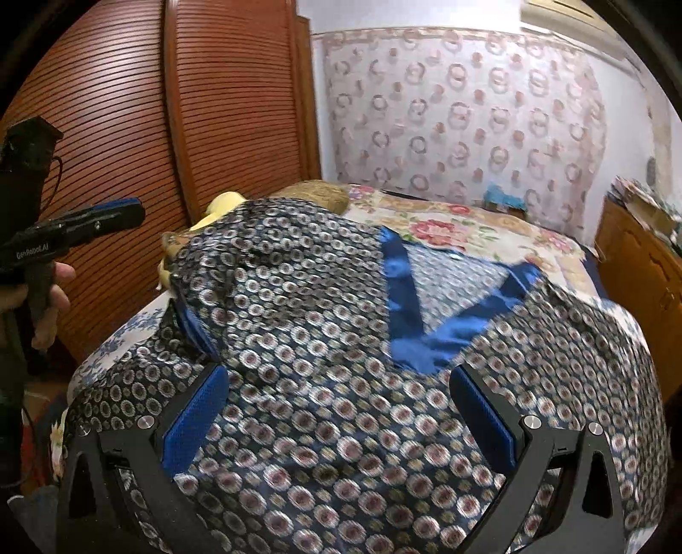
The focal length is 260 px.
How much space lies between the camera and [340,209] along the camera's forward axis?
1.376 ft

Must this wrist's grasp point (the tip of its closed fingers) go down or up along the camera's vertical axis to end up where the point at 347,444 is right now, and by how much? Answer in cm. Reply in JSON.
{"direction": "down", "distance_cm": 6.1}

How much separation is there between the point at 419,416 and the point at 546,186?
208.1 cm

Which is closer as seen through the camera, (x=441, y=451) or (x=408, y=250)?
(x=441, y=451)

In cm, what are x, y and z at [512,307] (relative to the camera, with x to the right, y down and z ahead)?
(18.6, 1.4, 23.8)

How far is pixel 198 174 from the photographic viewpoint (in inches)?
31.16

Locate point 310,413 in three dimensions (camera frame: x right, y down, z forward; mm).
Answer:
(-19, 84, 173)

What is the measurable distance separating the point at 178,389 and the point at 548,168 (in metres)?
2.215

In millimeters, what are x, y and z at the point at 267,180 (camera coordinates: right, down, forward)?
(-316, -513, 1100)

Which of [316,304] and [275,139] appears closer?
[316,304]

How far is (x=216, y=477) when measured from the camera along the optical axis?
130 mm

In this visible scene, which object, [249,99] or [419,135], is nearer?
[249,99]

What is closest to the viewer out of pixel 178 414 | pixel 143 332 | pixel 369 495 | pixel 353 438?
pixel 178 414

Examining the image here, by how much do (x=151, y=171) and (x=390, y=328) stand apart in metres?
0.899

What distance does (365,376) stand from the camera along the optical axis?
19.6 centimetres

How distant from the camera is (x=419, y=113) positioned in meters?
1.585

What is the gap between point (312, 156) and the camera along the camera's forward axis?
138.0cm

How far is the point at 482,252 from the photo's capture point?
2.898ft

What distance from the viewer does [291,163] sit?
119.4cm

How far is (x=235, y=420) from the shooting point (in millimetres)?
171

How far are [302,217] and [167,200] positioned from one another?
2.360 ft

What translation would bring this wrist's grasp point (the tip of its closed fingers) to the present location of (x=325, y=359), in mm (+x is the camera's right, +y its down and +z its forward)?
(-11, 17, 86)

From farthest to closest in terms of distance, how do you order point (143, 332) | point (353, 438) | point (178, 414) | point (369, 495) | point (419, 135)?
point (419, 135)
point (143, 332)
point (353, 438)
point (369, 495)
point (178, 414)

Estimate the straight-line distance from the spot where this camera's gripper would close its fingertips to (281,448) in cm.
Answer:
7.9

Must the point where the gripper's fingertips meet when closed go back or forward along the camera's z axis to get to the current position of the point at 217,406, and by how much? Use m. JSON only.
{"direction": "back", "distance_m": 0.035}

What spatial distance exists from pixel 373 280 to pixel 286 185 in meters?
1.095

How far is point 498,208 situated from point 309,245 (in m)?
1.731
